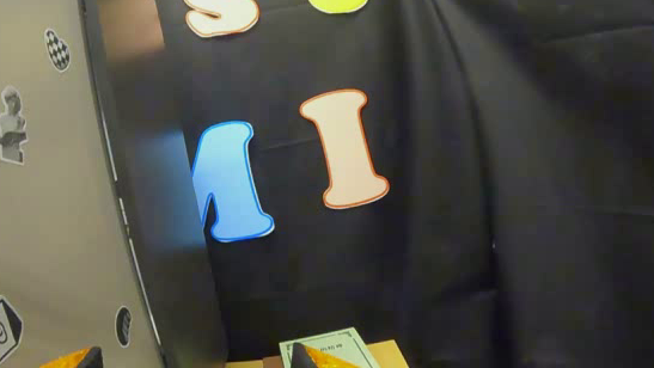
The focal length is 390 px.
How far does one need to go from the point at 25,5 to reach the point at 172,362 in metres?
0.474

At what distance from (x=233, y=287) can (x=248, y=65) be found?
0.620 metres

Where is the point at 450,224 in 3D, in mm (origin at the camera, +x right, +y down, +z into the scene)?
(306, 104, 901)

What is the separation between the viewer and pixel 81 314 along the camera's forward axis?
0.239m

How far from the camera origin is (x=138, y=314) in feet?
1.163

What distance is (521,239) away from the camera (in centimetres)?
77.2

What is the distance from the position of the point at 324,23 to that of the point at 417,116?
346 mm

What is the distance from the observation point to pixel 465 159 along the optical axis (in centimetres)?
88.6

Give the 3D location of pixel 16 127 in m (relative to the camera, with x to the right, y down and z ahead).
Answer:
(-0.206, -0.048, 0.194)

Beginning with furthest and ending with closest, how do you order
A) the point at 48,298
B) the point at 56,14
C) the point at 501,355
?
the point at 501,355, the point at 56,14, the point at 48,298

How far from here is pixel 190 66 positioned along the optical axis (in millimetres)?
840

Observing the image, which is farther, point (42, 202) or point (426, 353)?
point (426, 353)

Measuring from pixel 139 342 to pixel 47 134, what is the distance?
0.265m

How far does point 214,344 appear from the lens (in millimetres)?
624

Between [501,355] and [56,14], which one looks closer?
[56,14]

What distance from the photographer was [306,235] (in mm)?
916

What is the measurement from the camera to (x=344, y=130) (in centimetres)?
91.9

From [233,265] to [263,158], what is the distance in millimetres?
304

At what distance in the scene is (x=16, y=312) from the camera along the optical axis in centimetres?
16.0

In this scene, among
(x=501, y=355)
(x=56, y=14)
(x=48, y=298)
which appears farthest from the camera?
(x=501, y=355)

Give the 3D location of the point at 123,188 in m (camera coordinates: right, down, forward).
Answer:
(-0.213, 0.004, 0.363)

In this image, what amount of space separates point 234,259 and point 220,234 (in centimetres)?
8.0
